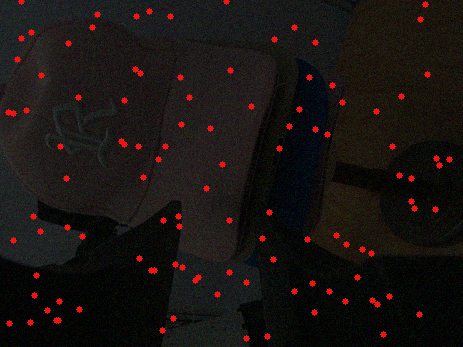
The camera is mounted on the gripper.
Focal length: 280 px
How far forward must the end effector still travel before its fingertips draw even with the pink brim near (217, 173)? 1.9 cm from the fingertips.
